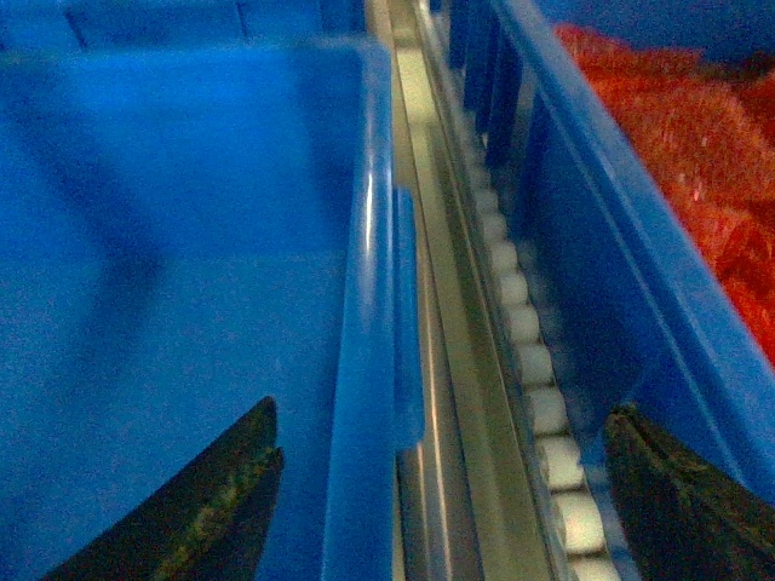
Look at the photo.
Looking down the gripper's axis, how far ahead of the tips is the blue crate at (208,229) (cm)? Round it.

It's 25 cm.

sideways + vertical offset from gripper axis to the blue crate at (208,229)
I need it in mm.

Move 149 mm left and 63 mm down.

